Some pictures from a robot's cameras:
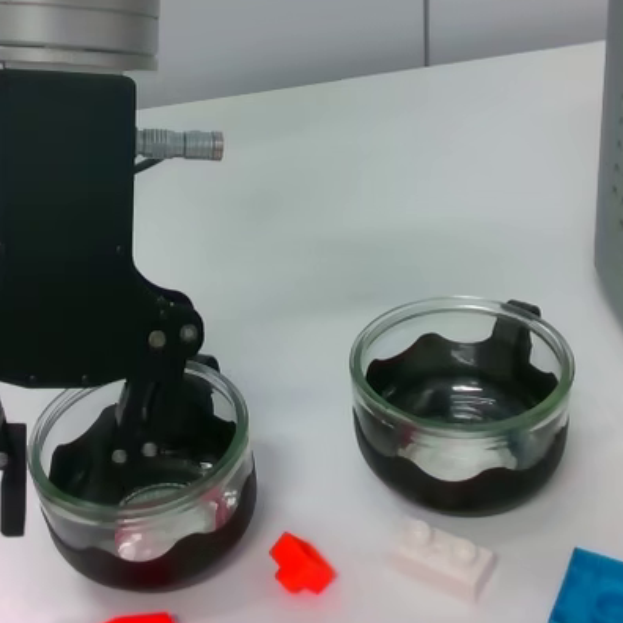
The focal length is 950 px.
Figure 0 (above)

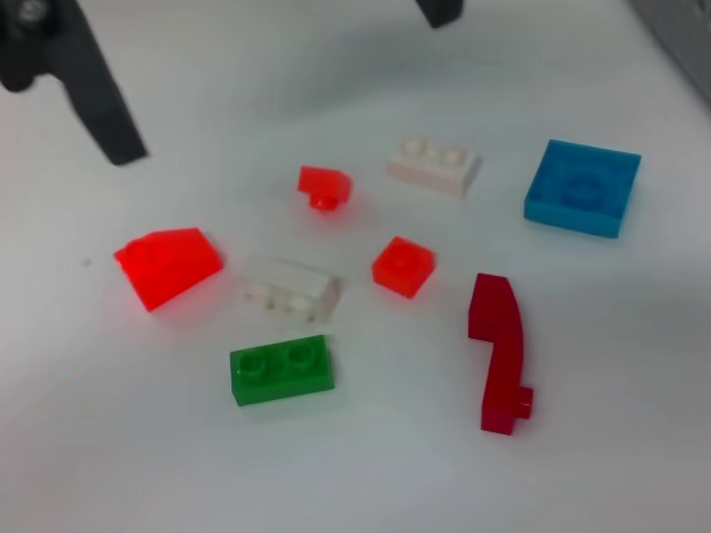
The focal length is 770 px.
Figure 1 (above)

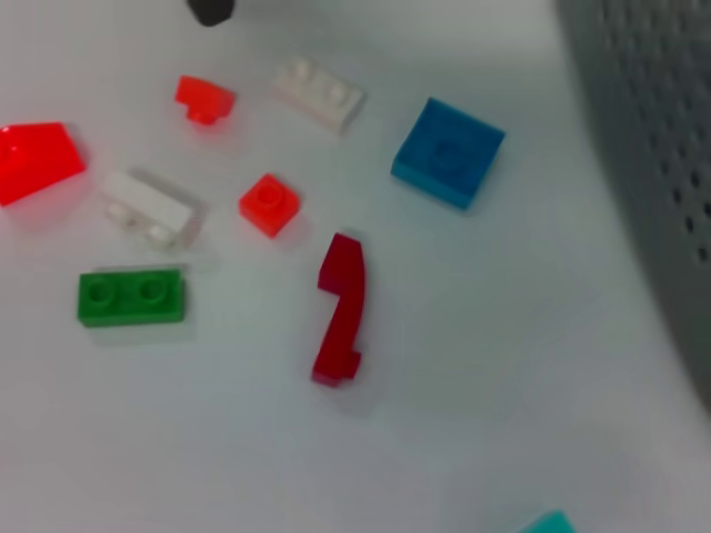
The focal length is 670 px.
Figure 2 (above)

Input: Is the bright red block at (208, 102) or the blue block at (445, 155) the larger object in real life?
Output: the blue block
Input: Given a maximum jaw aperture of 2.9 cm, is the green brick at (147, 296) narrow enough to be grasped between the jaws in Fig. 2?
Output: yes
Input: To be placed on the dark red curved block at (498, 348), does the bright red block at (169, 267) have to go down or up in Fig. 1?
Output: down
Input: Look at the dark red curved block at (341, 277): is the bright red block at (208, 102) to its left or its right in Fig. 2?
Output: left
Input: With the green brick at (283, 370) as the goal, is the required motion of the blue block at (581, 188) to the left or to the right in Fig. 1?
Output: left
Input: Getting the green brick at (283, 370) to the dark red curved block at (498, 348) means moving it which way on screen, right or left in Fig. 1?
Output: right
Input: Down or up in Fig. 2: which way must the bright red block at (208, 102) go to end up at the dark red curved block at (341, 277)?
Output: down
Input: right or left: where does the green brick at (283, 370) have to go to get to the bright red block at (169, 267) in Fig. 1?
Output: left
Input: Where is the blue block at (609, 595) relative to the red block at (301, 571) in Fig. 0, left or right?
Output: right
